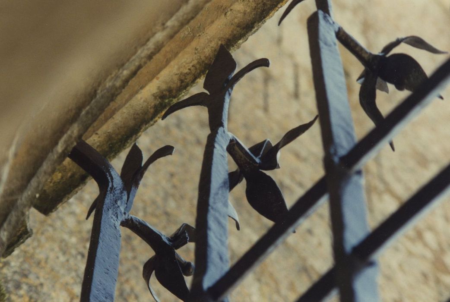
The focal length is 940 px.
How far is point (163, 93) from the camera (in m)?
0.920
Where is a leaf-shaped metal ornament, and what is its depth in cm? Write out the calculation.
Location: (371, 101)
Endpoints: (366, 73), (393, 150)
Apparent span = sqrt((393 - 366)^2 + (150 - 73)^2) = 82 px
Physical span: about 7.0 cm
Depth = focal length * physical span / apparent span = 940 * 7.0 / 82 = 80.2 cm
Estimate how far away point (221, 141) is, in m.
0.787
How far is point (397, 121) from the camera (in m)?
0.655
